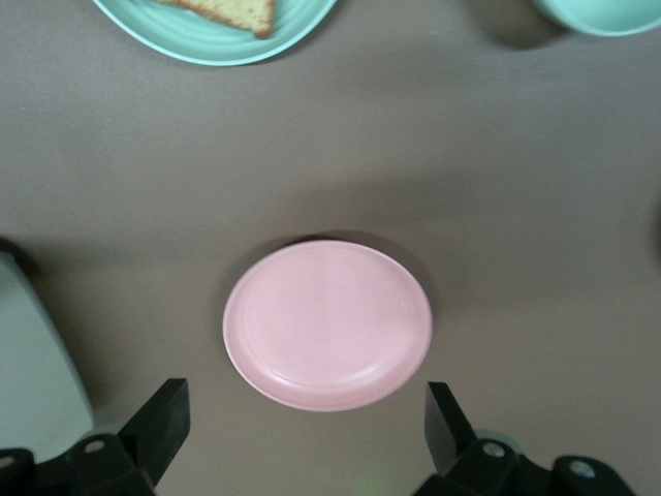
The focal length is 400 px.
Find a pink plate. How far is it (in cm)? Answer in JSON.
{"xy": [326, 324], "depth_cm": 40.3}
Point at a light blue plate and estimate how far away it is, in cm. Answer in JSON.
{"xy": [176, 31], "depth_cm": 28.4}
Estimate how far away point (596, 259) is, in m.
0.393
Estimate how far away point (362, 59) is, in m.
0.306
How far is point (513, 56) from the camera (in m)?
0.312
